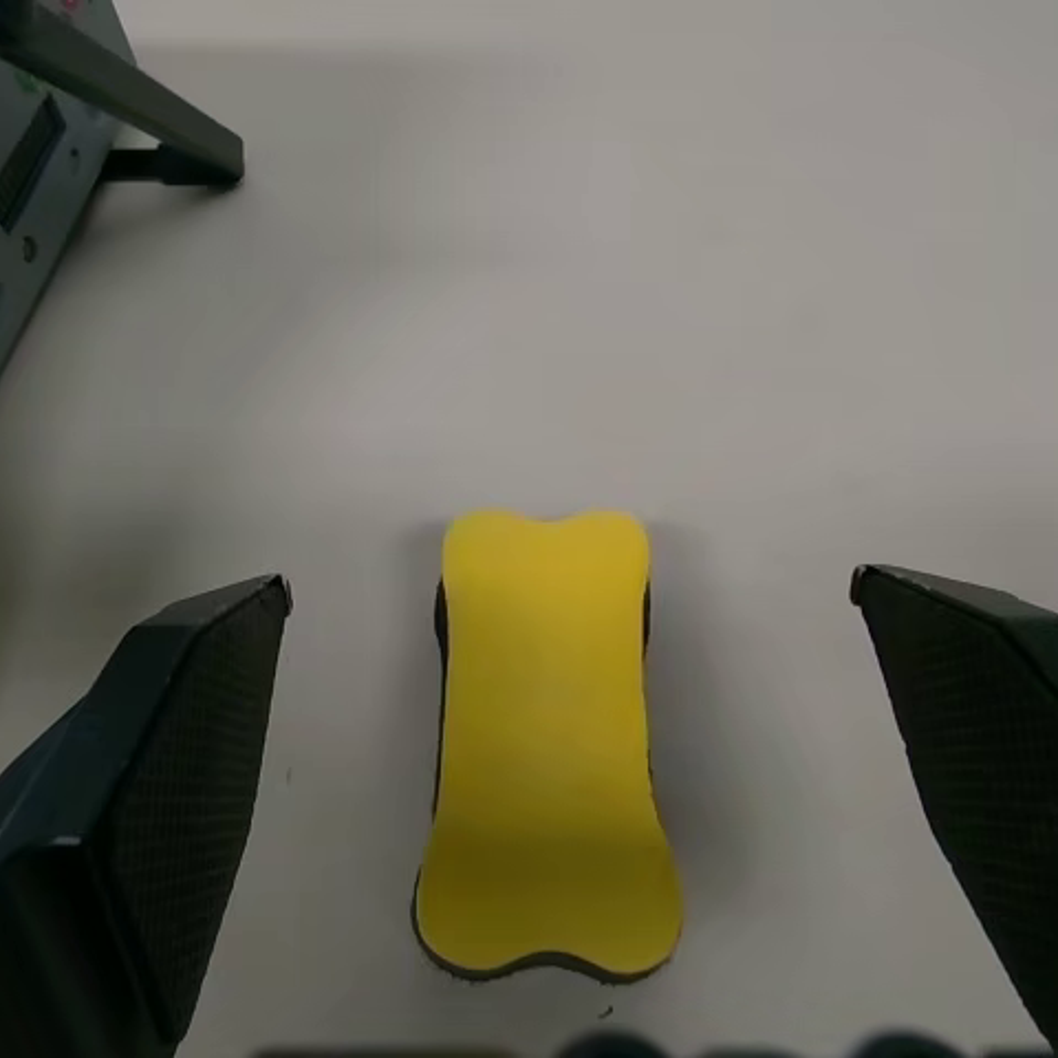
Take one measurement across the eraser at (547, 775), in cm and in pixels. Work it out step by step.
Actual size ≈ 6.8 cm
Edges: (547, 521), (547, 964)
Apparent size = 964 - 521 = 443 px
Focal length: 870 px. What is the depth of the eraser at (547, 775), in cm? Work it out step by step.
Distance = focal length * actual size / apparent size = 870 * 6.8 / 443 = 13.4 cm
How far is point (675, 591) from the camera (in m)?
0.156
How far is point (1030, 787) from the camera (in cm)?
7.1
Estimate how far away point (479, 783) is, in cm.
12.6
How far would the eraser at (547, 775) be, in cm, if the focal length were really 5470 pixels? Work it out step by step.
Distance = focal length * actual size / apparent size = 5470 * 6.8 / 443 = 84.0 cm
